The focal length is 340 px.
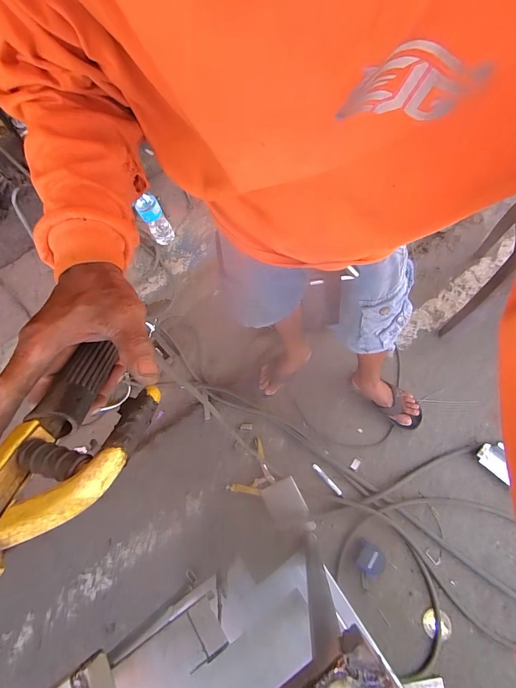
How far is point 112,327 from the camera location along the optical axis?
241mm

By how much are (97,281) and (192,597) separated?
2.867ft

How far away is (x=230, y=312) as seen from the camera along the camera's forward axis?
1.287 m

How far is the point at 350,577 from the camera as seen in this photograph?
921 mm

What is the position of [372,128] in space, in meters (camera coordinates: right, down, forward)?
(0.079, -0.147, 0.230)

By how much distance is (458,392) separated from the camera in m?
1.037

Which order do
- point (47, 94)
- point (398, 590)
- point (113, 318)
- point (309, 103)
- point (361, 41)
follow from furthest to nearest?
point (398, 590) > point (47, 94) > point (113, 318) > point (309, 103) > point (361, 41)

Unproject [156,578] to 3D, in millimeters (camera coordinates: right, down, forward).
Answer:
(-293, 677, 970)

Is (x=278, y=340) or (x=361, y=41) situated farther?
(x=278, y=340)

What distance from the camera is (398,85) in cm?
19.8

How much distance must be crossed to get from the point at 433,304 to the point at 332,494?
2.351 ft

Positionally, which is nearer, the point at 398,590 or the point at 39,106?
the point at 39,106

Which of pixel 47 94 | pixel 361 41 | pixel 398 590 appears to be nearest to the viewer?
pixel 361 41

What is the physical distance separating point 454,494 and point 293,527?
1.555 feet

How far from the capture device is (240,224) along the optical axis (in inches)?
21.05

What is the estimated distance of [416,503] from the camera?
3.178 feet

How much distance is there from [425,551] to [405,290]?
745 mm

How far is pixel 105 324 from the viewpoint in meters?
0.241

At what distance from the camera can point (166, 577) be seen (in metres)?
0.968

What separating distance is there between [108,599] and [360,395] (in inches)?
37.40

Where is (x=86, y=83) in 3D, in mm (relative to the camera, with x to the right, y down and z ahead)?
(-148, -225, 290)

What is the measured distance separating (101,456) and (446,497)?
1071 millimetres

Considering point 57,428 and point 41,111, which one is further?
point 41,111
